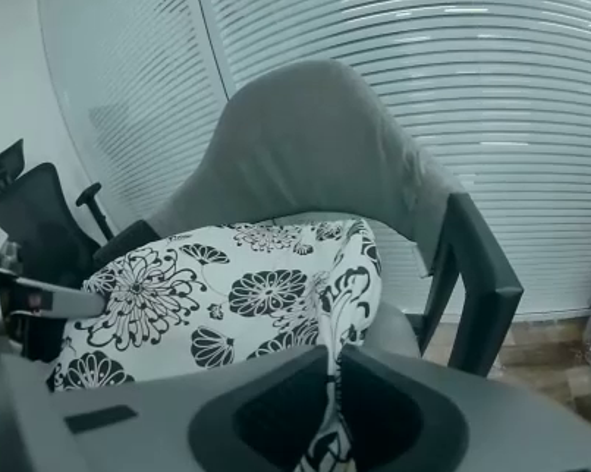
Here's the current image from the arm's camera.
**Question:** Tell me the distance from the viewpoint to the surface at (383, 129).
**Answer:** Around 10.1 inches

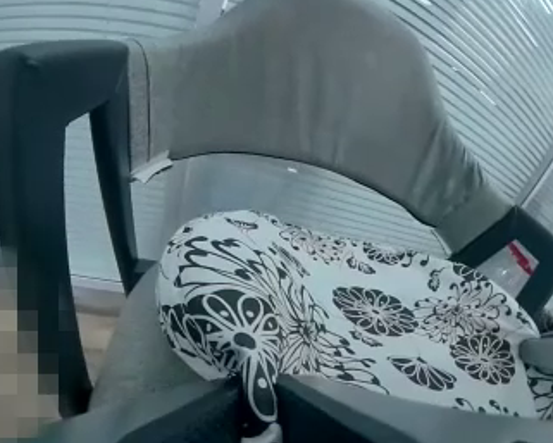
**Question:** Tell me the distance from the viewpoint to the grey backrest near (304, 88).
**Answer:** Around 12.9 inches

